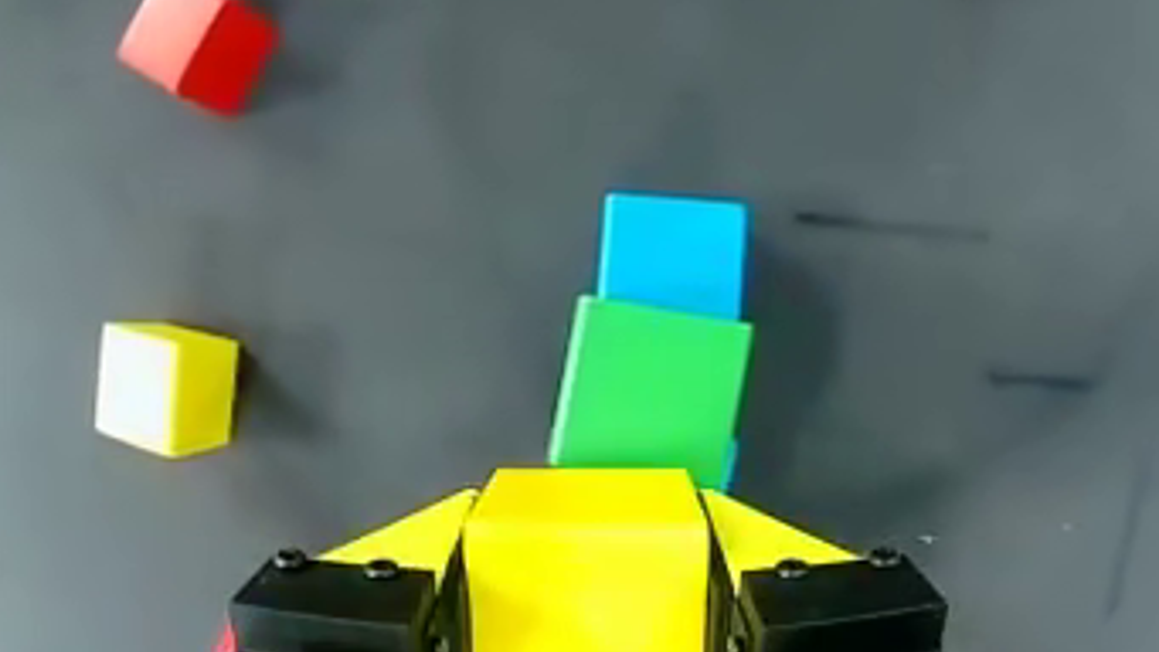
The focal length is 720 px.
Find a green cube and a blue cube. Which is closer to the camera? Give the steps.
Green cube: at (654, 375), depth ≈ 11.7 cm
Blue cube: at (671, 249), depth ≈ 14.7 cm
Compare the depths: 11.7 < 14.7
Closer to the camera: green cube
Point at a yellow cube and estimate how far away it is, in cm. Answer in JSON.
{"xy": [164, 402], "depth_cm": 15.1}
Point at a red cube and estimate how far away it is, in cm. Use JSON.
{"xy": [195, 42], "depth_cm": 16.0}
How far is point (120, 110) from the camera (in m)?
0.19
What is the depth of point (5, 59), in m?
0.20
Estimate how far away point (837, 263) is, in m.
0.17
